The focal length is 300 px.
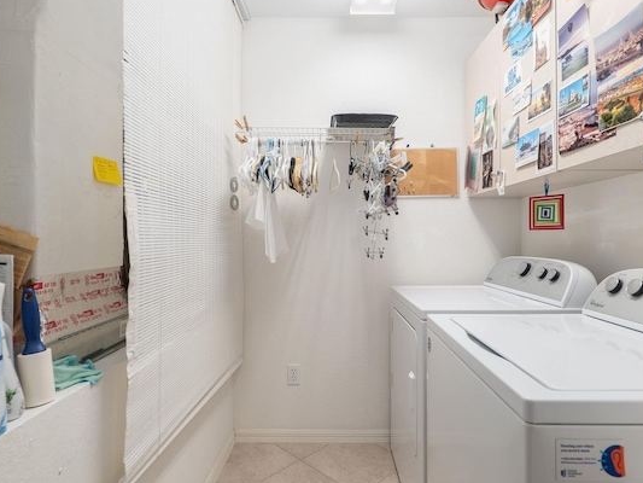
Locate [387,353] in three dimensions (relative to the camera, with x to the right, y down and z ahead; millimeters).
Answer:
(419, 699, 1900)

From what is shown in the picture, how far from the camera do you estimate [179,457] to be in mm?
1242

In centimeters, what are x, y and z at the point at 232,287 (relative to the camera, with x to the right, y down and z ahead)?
(-50, 26, 172)

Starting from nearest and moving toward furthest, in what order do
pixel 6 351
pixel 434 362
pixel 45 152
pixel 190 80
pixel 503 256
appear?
pixel 6 351 → pixel 45 152 → pixel 434 362 → pixel 190 80 → pixel 503 256

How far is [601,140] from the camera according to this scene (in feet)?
2.89

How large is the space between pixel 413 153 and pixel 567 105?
3.06ft

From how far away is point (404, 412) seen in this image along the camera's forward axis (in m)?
1.42

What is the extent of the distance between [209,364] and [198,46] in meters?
1.40

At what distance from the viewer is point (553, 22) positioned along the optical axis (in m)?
1.06

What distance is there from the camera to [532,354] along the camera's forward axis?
704mm

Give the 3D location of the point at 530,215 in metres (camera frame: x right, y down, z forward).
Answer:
(1.24, -0.15, 1.78)

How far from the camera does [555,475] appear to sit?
52 cm

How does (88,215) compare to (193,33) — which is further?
(193,33)

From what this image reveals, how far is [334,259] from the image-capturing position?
191 centimetres

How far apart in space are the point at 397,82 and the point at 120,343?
1.96m

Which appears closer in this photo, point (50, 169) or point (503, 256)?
point (50, 169)

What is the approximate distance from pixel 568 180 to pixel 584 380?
106cm

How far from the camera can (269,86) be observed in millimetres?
1921

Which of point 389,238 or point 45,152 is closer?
point 45,152

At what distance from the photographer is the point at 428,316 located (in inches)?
43.6

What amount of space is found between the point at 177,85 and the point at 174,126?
164 mm

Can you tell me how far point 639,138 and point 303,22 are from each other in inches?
72.9

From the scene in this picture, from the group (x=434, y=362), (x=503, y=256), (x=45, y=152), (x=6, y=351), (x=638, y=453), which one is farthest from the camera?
(x=503, y=256)
